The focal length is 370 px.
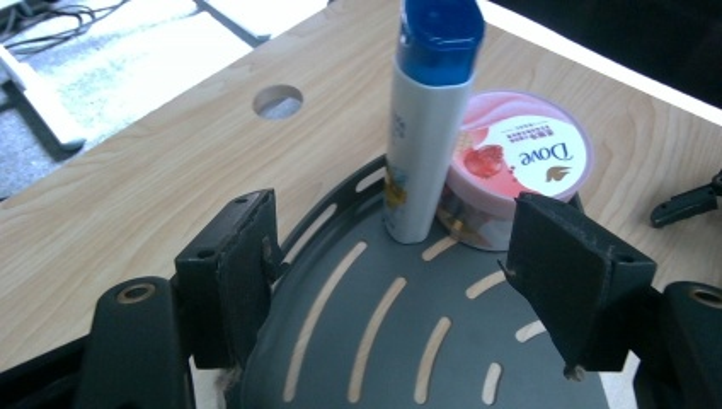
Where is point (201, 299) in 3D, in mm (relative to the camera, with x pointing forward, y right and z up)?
(68, -29, -17)

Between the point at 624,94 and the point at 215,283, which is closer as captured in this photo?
the point at 215,283

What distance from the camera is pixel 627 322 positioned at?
7.0cm

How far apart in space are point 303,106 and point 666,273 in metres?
0.326

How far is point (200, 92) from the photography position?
375mm

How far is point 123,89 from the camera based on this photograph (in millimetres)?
1276

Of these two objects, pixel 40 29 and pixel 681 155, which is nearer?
pixel 681 155

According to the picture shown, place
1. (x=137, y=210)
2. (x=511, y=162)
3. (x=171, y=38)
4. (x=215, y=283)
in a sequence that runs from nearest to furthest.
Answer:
(x=215, y=283) < (x=511, y=162) < (x=137, y=210) < (x=171, y=38)

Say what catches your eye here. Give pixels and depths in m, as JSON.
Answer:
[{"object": "blue cap", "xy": [440, 45], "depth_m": 0.142}, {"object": "dark slotted corner rack", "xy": [383, 333], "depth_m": 0.243}, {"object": "pink Dove tub", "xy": [520, 167], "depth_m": 0.226}]

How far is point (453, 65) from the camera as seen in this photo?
14.8cm

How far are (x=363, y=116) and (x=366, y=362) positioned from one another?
21.8 cm

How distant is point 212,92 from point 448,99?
0.966ft

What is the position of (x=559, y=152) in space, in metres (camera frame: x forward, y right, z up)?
(0.231, 0.125, 0.033)

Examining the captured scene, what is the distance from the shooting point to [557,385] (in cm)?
22.4

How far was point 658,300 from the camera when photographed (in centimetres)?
6.6

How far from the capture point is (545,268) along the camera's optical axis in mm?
84

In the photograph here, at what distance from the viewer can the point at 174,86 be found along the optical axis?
1281 millimetres

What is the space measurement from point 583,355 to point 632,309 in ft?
0.043
